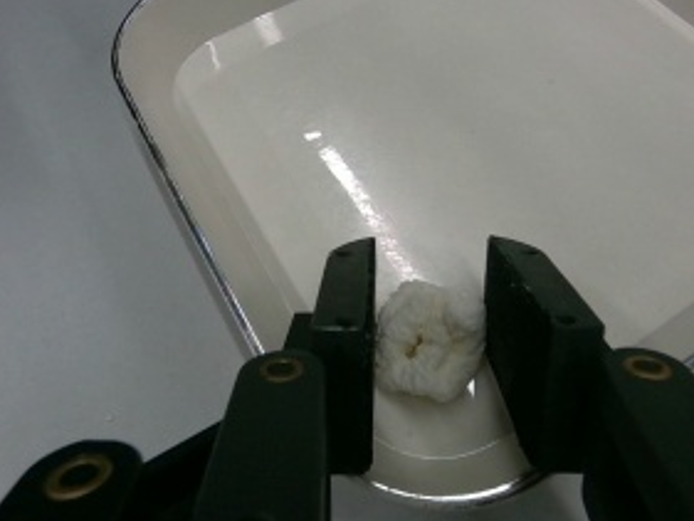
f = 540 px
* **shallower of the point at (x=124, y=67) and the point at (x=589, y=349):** The point at (x=589, y=349)
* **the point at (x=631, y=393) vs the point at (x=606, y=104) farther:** The point at (x=606, y=104)
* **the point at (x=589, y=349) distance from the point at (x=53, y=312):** 11.4 cm
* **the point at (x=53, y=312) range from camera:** 12.7 cm
